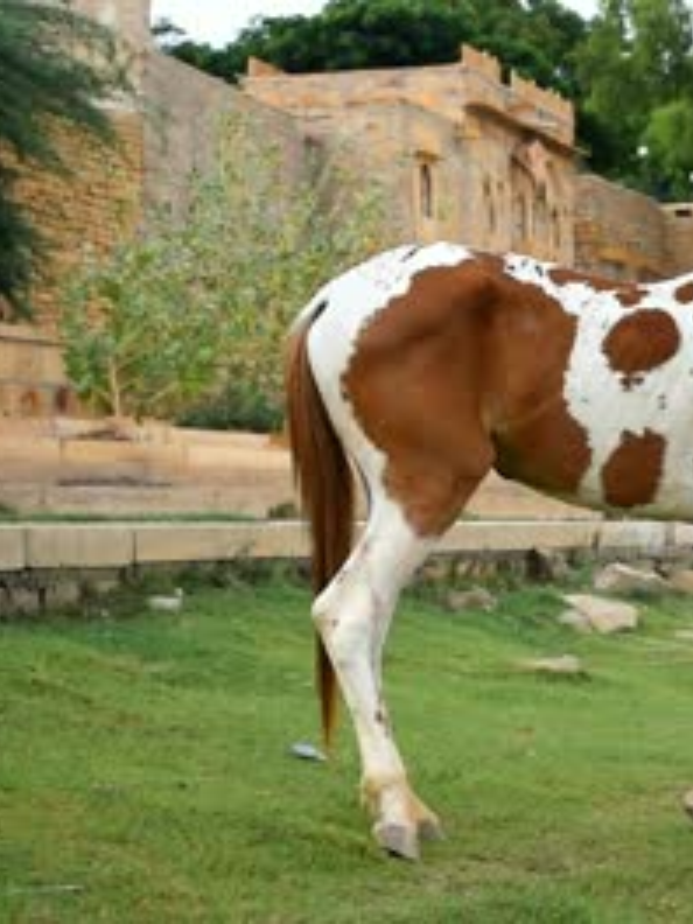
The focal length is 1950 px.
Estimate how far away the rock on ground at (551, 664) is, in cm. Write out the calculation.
Opposite edges: (518, 664), (583, 665)
Actual span ~ 30.1 cm
Span in pixels = sqrt((583 - 518)**2 + (665 - 664)**2) = 65 px
Distance from the camera = focal length * actual span / span in pixels = 1950 * 30.1 / 65 = 903.0 cm
